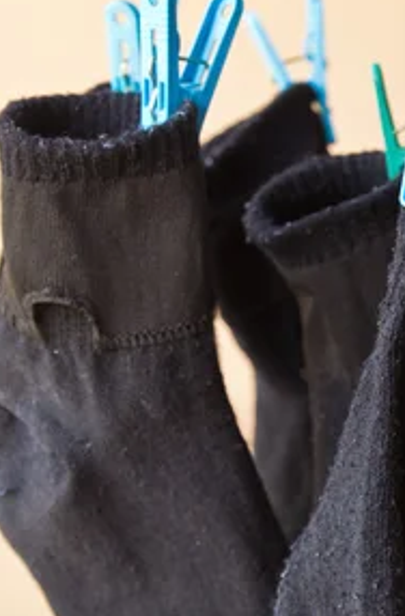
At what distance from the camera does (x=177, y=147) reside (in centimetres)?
46

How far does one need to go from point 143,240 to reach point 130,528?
4.4 inches

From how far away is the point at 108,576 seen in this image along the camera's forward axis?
0.53 metres

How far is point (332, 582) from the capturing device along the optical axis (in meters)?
0.44

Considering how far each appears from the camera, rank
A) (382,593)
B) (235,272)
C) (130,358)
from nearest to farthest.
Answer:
(382,593), (130,358), (235,272)

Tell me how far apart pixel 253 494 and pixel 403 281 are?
123 mm

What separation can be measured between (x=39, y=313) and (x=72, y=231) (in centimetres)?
4

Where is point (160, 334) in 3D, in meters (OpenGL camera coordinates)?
(-0.01, -0.01, -0.49)

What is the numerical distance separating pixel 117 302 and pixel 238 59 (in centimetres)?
67

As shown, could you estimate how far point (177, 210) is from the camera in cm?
48

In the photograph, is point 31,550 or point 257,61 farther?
point 257,61

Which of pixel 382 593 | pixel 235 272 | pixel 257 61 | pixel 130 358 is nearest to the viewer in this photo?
pixel 382 593

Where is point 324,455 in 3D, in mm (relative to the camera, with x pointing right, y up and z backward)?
(48, -58, -547)

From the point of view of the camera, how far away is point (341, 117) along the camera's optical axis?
114 cm

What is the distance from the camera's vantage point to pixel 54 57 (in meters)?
1.11

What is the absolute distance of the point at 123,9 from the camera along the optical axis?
0.54 meters

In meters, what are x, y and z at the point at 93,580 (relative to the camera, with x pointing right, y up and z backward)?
(-0.04, -0.10, -0.53)

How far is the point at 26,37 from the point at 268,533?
69 centimetres

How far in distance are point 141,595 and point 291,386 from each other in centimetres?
15

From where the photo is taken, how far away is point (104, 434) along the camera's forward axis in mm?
501

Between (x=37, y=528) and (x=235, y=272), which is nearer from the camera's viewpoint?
(x=37, y=528)

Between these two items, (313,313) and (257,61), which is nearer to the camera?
(313,313)

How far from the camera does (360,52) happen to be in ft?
3.66
